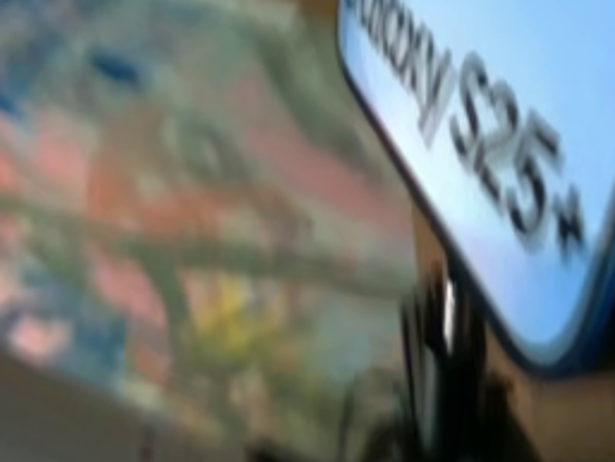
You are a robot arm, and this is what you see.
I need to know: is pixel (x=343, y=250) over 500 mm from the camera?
yes
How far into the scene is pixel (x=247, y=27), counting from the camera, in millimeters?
852 mm
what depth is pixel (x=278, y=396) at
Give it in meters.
1.487 m
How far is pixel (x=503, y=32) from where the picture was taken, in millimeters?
60 mm
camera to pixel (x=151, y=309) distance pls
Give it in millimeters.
1276 mm
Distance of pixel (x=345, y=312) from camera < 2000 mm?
yes
